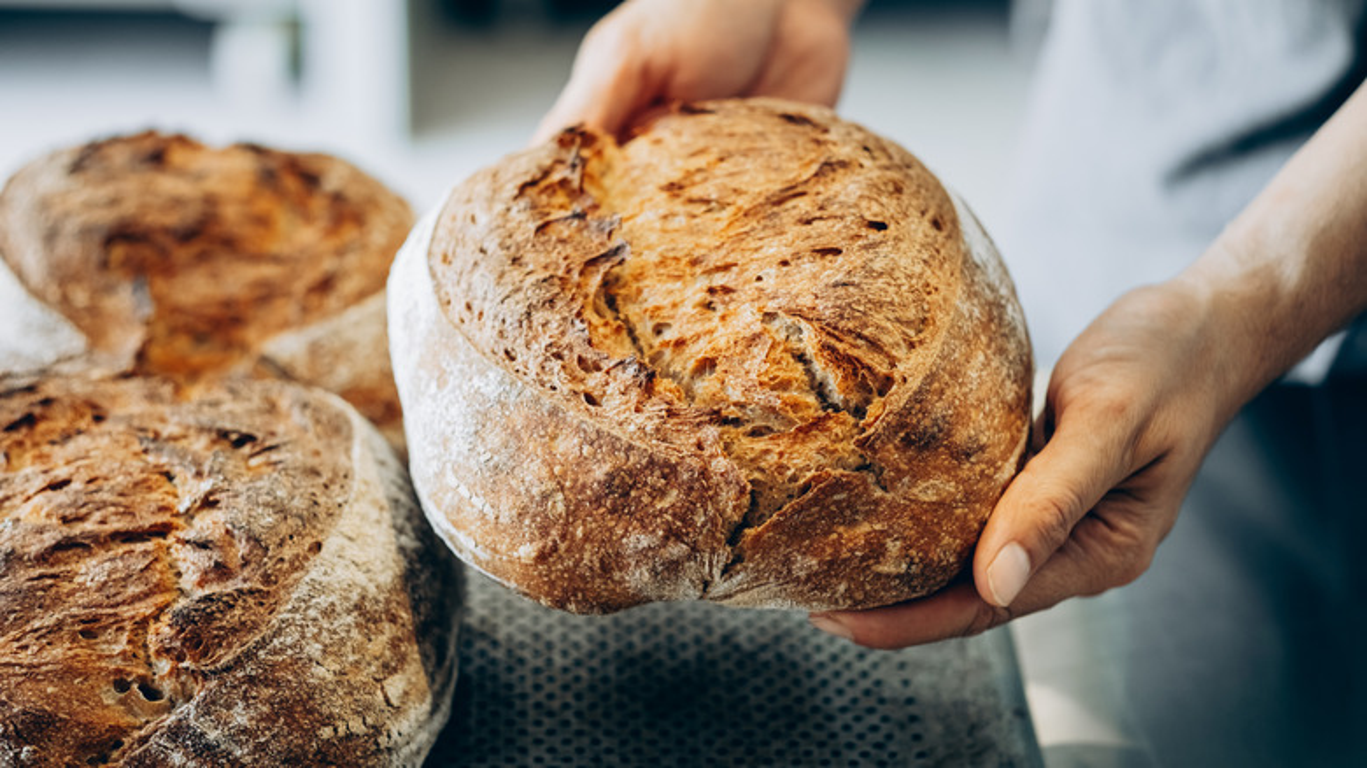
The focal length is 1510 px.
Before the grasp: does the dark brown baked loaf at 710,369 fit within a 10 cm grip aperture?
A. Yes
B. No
B
